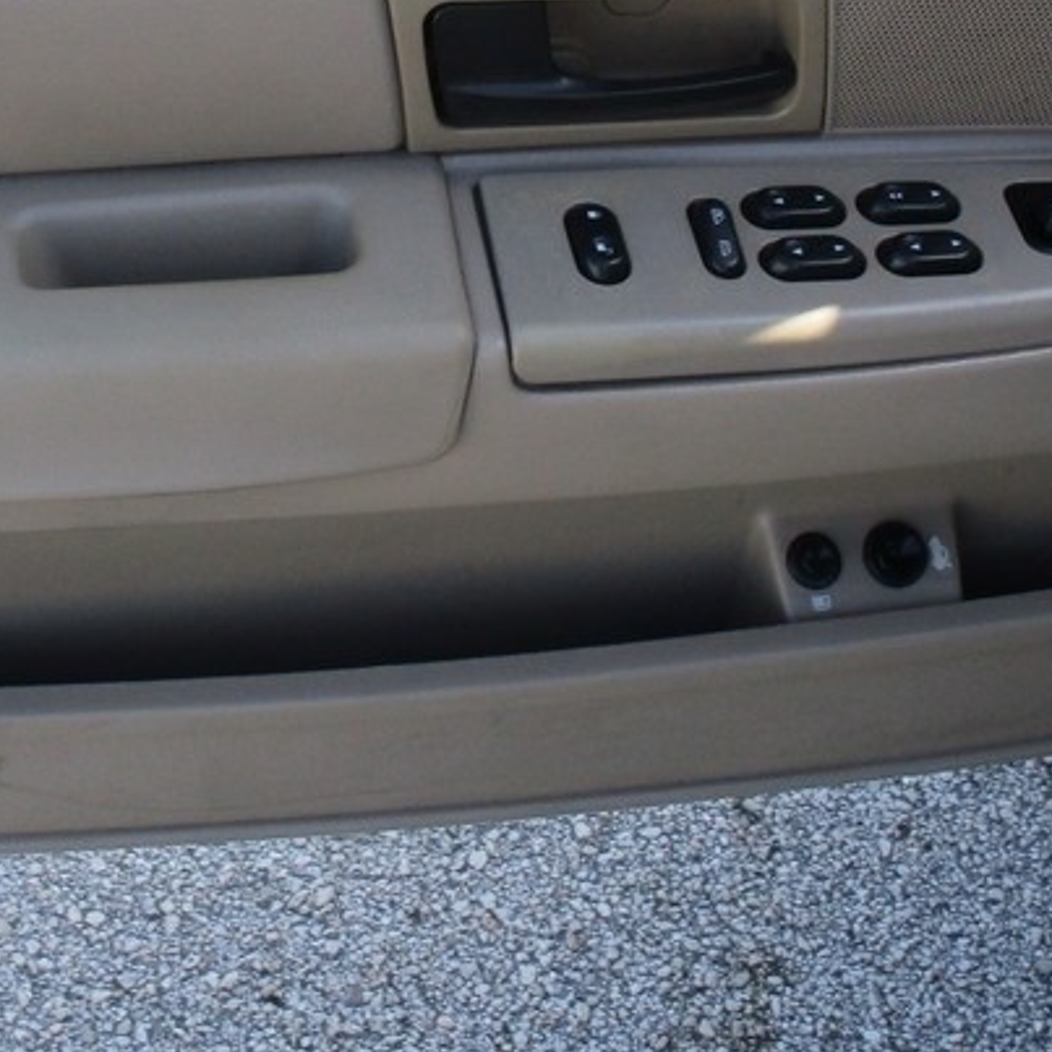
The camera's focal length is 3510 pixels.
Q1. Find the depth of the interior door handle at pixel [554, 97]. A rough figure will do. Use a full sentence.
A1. The camera is 1.4 meters from the interior door handle at pixel [554, 97].

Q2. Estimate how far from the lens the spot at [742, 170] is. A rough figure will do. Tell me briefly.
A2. The depth is 1.4 meters.

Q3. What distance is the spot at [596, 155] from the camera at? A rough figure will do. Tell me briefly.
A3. Roughly 1.4 meters from the viewpoint.

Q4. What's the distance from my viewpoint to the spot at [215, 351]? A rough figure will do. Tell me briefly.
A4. Estimated at 1.4 meters.

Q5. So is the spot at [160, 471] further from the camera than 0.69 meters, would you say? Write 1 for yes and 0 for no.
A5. 1

